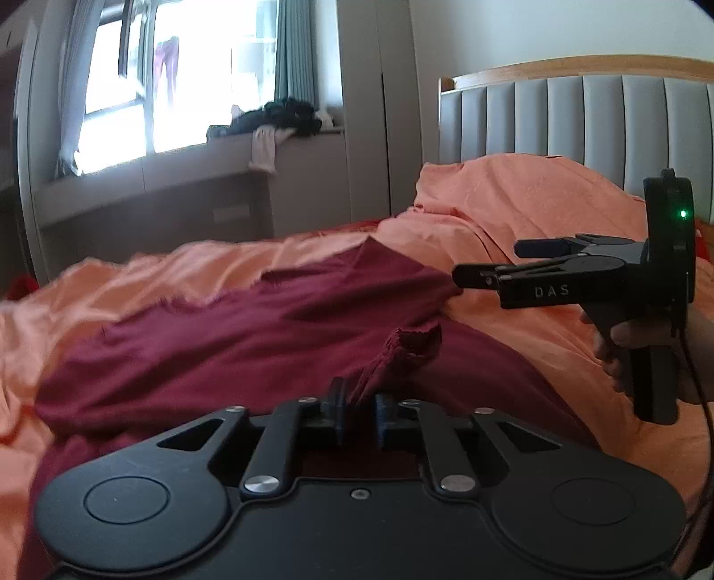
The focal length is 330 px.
Question: Does this frame include the orange bed cover? Yes or no?
Answer: Yes.

Question: camera to the point at (552, 349) distance pls
Report lengths in centimeters. Leave out the unit.
Answer: 27.5

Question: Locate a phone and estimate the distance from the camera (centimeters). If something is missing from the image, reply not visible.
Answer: not visible

Question: what is distance between the point at (192, 102) and the point at (434, 184)
Report lengths in centimeters. Leave out the unit.
Answer: 217.4

